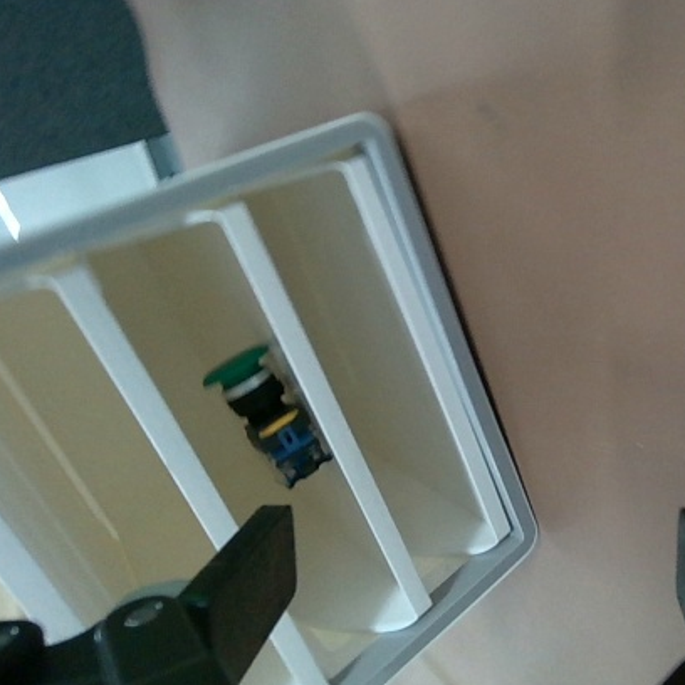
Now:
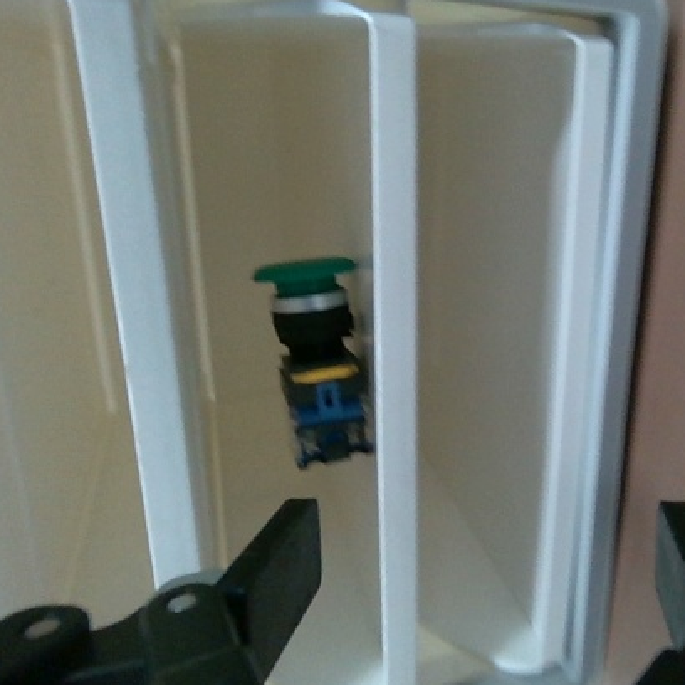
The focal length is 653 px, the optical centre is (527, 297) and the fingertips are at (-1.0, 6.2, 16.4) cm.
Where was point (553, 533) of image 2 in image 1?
[465, 455]
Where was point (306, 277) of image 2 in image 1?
[239, 370]
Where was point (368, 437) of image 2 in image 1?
[324, 450]
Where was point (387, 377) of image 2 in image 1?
[319, 407]
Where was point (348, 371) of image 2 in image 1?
[293, 415]
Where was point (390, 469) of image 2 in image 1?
[347, 463]
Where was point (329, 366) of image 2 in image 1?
[280, 417]
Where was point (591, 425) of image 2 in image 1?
[457, 380]
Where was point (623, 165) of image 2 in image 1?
[403, 223]
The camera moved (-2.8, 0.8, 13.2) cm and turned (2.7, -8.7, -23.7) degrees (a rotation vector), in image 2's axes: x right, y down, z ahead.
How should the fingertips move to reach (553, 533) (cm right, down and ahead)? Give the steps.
Same point in image 1: (465, 455)
Lens distortion: small
With the camera's turn undone = (465, 455) rotated by (-2.7, 8.7, 23.7) degrees = (497, 467)
Shift in y = 467 - 533 = -66 px
Pixels from centre = 467 - 297 = 170 px
Depth = (focal length × move down - pixels from centre × move ahead) / shift = (653 × 0.8 - 170 × 13.2) / (-66) = (522.4 - 2244) / (-66) = -1721.6 / (-66) = 26.1 cm
Right of the camera = (x - centre x) × depth / focal length = (553 - 527) × 26.1 / 653 = 1.0 cm
Down from the camera = (y - centre y) × depth / focal length = (533 - 297) × 26.1 / 653 = 9.4 cm
Offset = (right, down, depth) - fingertips = (1.0, 9.4, 26.1) - (-1.0, 6.2, 16.4) = (2.0, 3.2, 9.7) cm
Would the fingertips close on that exact spot? no
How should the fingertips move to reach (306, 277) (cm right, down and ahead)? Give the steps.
Same point in image 1: (239, 370)
Lens distortion: small, but there's too little parallax to triangulate reliably
Depth ≈ 25.2 cm
Right of the camera = (x - centre x) × depth / focal length = (306 - 527) × 25.2 / 653 = -8.5 cm
Down from the camera = (y - centre y) × depth / focal length = (277 - 297) × 25.2 / 653 = -0.8 cm
Offset = (right, down, depth) - fingertips = (-8.5, -0.8, 25.2) - (-1.0, 6.2, 16.4) = (-7.5, -7.0, 8.8) cm
Would the fingertips close on that exact spot? no
